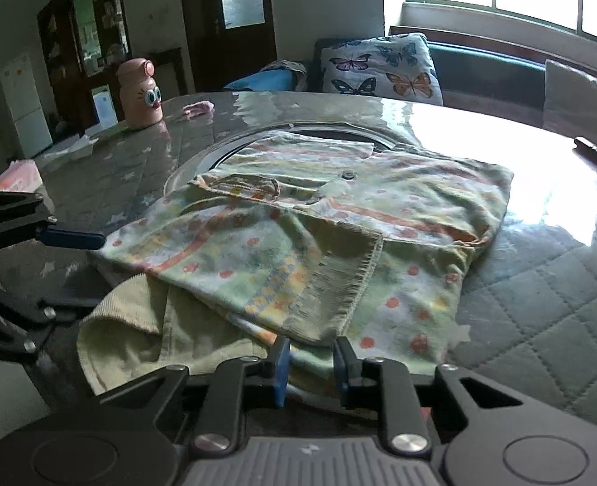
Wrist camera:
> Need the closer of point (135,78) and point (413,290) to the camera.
point (413,290)
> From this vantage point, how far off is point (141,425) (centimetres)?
5.6
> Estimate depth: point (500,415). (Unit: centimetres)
5.7
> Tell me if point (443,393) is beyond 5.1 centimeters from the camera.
Yes.
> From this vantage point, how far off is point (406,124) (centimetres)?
49.8
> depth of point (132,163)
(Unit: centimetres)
47.7
